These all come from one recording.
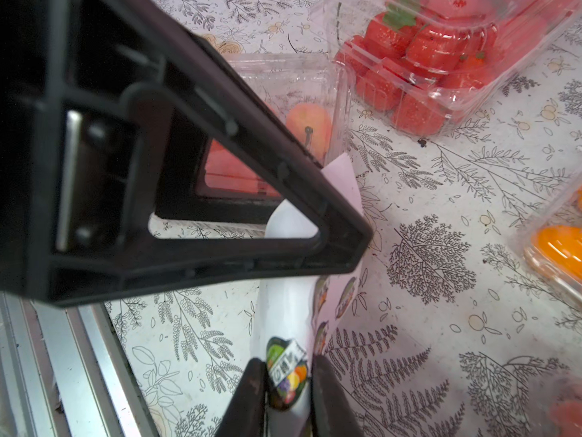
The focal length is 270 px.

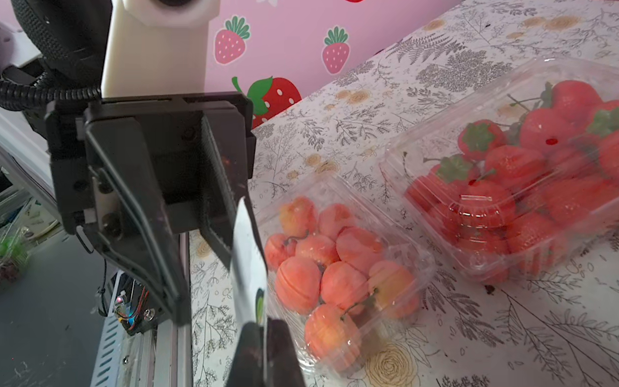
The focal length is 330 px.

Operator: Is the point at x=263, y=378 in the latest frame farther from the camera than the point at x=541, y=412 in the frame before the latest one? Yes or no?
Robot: no
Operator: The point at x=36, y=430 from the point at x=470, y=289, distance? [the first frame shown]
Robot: 31.0 centimeters
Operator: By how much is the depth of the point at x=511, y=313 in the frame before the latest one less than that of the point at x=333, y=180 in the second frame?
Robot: 30.6 centimeters
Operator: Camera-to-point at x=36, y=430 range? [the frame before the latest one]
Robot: 17.8 centimeters
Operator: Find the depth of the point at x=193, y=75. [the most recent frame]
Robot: 14.7 centimeters
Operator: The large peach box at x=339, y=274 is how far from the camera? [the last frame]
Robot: 32.2 centimeters
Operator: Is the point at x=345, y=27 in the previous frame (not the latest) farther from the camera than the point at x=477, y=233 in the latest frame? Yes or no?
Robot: no
